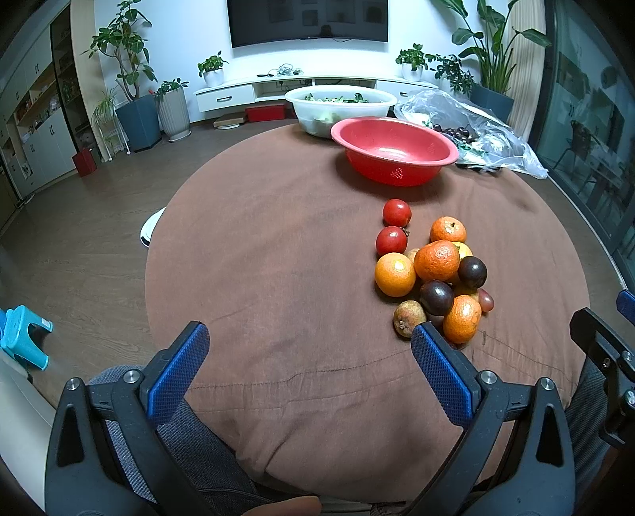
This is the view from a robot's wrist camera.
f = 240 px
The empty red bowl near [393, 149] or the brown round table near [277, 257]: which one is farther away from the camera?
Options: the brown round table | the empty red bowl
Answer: the empty red bowl
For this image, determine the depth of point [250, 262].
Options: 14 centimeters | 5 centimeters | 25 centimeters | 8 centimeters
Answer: 25 centimeters
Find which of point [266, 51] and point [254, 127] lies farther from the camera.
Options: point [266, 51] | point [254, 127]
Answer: point [254, 127]
